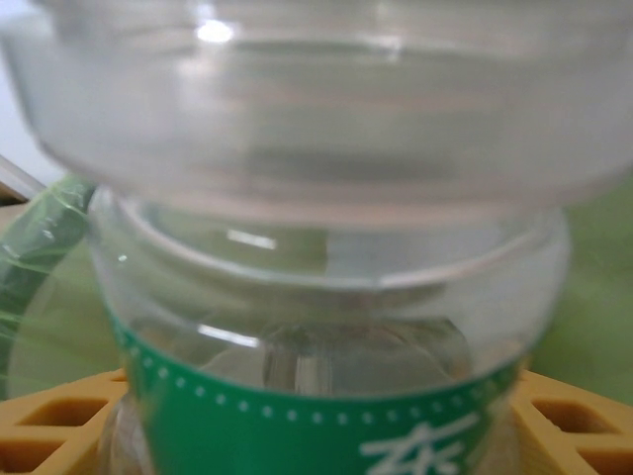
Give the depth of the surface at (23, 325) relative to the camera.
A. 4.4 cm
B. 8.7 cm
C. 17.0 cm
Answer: C. 17.0 cm
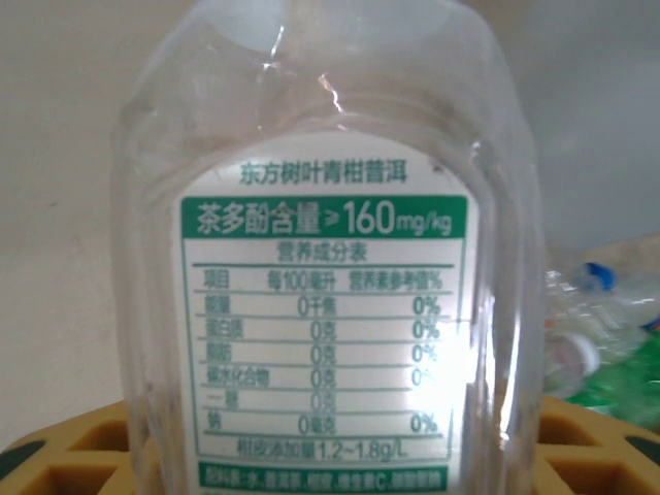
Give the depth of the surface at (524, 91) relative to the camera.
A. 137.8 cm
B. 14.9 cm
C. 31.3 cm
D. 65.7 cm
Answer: C. 31.3 cm
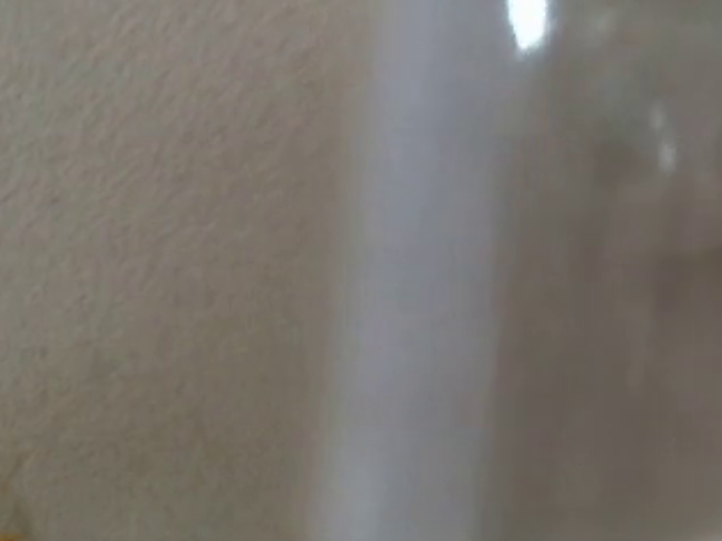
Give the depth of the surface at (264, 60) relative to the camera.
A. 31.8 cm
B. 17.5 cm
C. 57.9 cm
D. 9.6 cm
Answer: D. 9.6 cm
